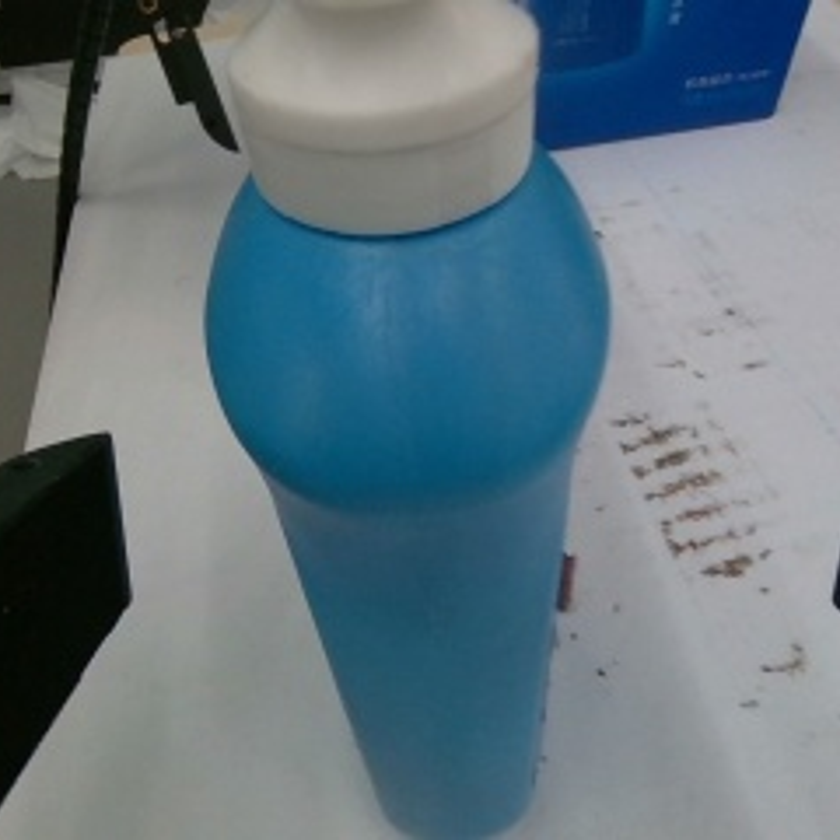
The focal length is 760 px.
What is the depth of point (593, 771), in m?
0.205
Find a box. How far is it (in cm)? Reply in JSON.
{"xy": [659, 64], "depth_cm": 38.6}
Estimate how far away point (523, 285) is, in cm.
8.1
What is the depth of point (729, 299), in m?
0.326
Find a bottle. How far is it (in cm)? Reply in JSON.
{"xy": [407, 320], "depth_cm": 7.8}
